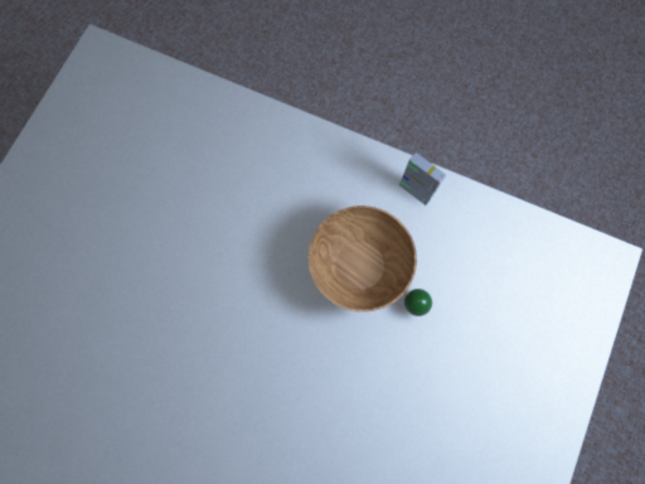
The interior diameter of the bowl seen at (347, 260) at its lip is 0.155 metres.
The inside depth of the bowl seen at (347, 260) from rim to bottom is 0.059 metres.
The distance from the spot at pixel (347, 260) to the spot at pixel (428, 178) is 0.183 metres.
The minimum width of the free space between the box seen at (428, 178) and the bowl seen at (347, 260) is 0.067 metres.
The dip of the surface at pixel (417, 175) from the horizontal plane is 90°.
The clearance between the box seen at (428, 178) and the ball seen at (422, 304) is 0.142 metres.
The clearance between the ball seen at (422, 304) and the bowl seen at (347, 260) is 0.016 metres.
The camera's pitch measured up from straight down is 14°.
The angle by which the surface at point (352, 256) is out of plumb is 90°.
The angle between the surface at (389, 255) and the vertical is 48°.
